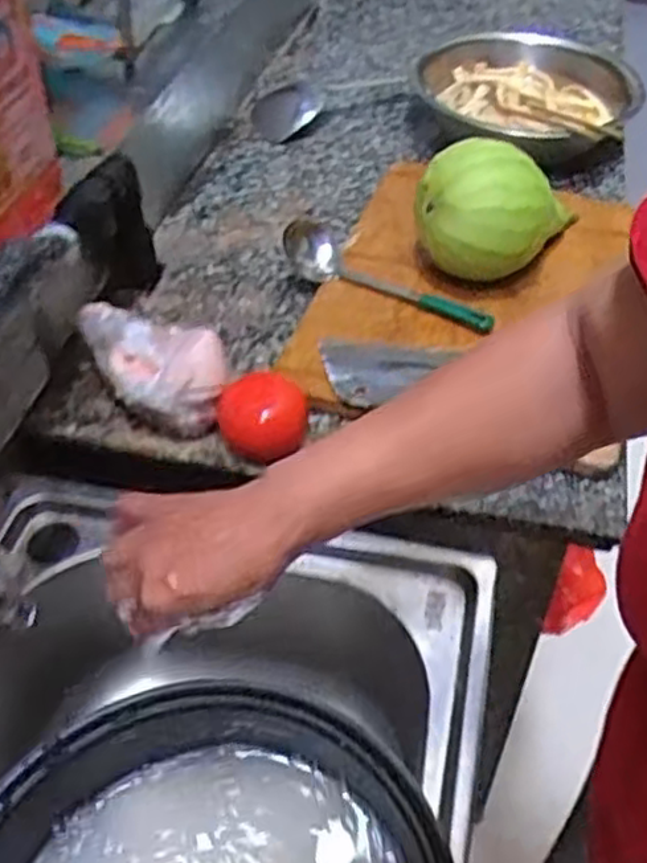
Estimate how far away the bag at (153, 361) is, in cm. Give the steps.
Edges: (78, 329), (229, 366)
True size ≈ 12.9 cm
Size in pixels = √((229 − 78)² + (366 − 329)²) = 155 px
Focal length ≈ 850 px
Depth = focal length × true size ÷ size in pixels = 850 × 12.9 ÷ 155 = 70.7 cm
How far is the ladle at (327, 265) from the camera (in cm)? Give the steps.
Edges: (286, 225), (486, 335)
True size ≈ 21.5 cm
Size in pixels = √((486 − 286)² + (335 − 225)²) = 228 px
Depth = focal length × true size ÷ size in pixels = 850 × 21.5 ÷ 228 = 80.2 cm
